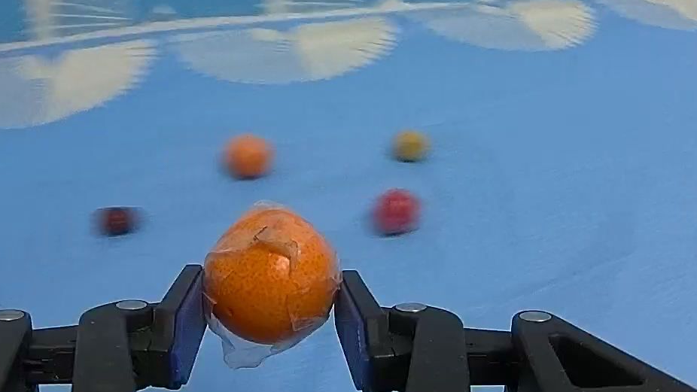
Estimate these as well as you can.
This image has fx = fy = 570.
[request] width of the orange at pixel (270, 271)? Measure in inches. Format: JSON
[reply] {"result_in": 1.2}
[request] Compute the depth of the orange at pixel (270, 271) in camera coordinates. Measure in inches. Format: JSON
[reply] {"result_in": 5.0}
